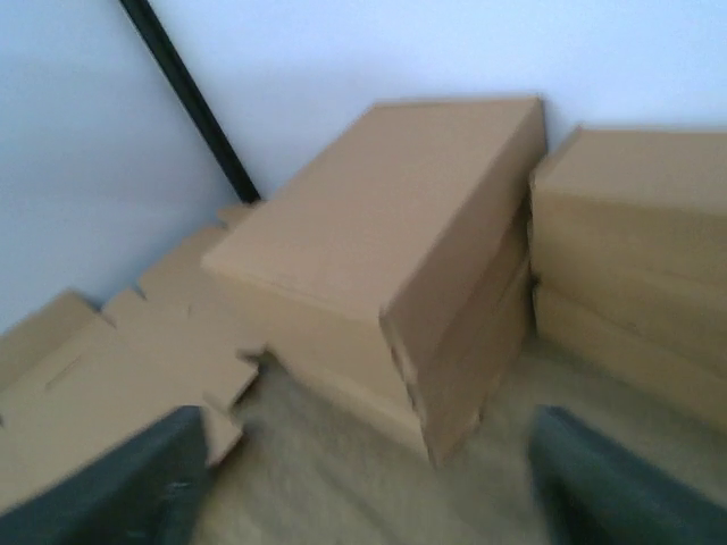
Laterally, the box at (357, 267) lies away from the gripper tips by 7 millimetres left.
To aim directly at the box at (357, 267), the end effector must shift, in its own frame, down.
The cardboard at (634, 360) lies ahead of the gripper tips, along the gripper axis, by 213 millimetres.
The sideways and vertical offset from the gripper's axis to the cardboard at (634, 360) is 209 millimetres right and 136 millimetres down.
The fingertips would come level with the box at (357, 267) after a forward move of 188 millimetres.
